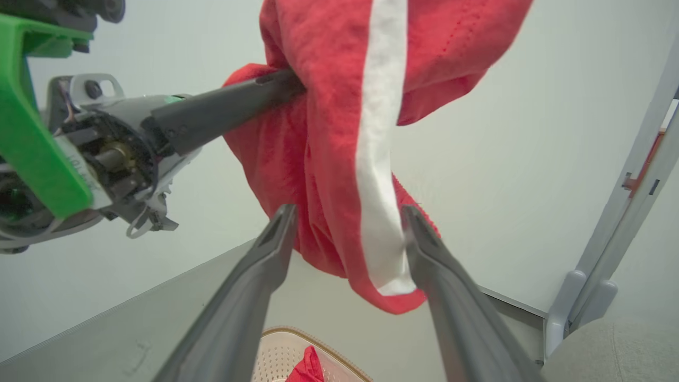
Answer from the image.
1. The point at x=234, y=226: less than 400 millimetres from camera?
No
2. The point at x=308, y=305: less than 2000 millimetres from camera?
Yes
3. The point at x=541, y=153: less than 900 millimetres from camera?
Yes
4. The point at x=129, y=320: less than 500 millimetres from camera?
No
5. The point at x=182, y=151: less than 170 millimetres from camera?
Yes
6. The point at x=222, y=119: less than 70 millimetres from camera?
No
